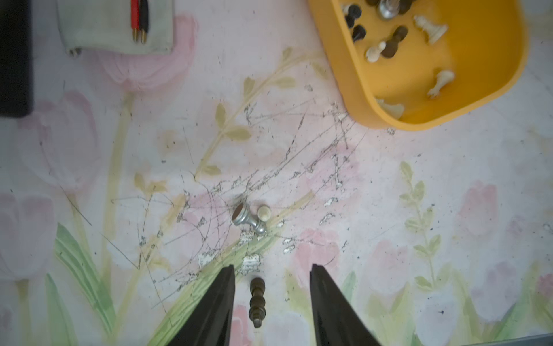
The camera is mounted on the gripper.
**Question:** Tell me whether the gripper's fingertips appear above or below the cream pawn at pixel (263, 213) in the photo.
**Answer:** Below.

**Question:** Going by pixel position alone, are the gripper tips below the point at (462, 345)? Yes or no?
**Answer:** No.

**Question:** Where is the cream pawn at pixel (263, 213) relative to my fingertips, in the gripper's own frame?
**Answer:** Left by 1.1 cm, then down by 5.6 cm, then forward by 11.5 cm.

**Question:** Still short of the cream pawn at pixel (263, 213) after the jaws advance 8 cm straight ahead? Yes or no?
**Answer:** Yes.

